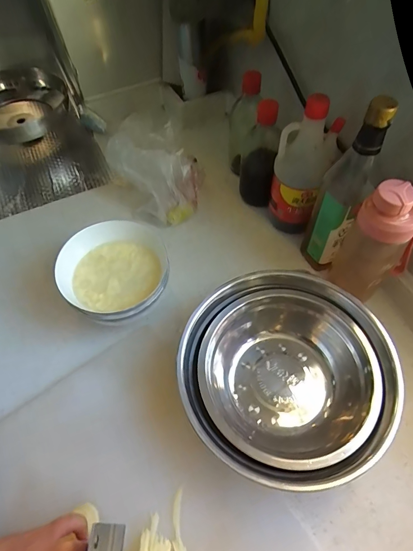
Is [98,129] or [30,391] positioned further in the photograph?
[98,129]

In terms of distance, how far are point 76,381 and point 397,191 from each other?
1.518 feet

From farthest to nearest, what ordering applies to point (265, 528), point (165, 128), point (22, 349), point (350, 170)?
point (165, 128) → point (22, 349) → point (350, 170) → point (265, 528)

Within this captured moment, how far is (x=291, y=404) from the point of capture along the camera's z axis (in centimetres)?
44.0

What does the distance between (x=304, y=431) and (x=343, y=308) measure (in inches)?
6.52

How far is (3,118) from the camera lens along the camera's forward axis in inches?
33.44

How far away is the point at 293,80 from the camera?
56.4cm

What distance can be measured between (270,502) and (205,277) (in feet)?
1.05

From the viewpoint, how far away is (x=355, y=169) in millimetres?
416

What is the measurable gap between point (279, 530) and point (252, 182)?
50.9cm

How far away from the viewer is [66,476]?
40.2 cm

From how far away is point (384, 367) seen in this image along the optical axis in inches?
15.95

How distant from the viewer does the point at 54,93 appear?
2.826 ft

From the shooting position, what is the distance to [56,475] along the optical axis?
1.322 ft

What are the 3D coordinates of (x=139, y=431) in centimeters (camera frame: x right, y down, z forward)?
(-8.7, 20.3, 43.4)

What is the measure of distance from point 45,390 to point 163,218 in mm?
337

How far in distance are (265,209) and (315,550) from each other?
1.641 ft

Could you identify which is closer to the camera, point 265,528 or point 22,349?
point 265,528

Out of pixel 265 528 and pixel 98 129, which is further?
pixel 98 129

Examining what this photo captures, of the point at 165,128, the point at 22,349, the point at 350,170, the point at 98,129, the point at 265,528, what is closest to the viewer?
the point at 265,528

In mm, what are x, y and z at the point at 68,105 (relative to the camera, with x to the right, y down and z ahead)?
(-328, -404, 815)

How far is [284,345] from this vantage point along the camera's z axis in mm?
483

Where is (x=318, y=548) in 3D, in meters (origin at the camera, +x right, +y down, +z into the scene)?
(0.122, 0.295, 0.358)
